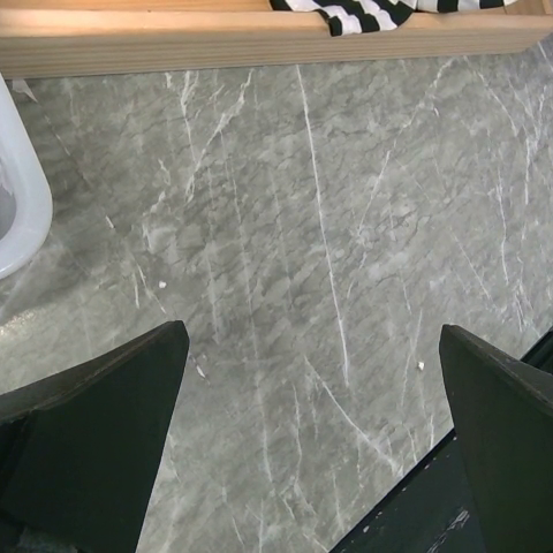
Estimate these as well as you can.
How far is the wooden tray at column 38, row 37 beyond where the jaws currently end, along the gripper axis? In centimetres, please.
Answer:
19.3
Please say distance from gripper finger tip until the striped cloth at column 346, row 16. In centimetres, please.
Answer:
30.9
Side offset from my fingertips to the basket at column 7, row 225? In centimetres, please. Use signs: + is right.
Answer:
-14.9
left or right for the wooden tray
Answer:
left
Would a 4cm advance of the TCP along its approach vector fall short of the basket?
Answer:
yep
